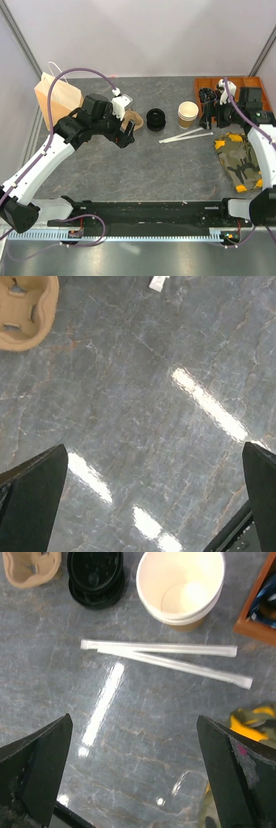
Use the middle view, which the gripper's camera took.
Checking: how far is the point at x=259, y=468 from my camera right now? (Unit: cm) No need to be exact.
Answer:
About 12 cm from the camera.
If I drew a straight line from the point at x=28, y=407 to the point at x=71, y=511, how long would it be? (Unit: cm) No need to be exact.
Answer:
Straight line: 14 cm.
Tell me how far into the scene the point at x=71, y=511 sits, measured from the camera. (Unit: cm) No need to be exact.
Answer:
It's 38 cm away.
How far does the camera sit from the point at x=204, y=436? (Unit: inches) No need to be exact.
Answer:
Maybe 15 in.
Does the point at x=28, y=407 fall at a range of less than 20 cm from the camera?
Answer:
no
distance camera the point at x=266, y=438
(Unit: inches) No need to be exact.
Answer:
Approximately 16 in.
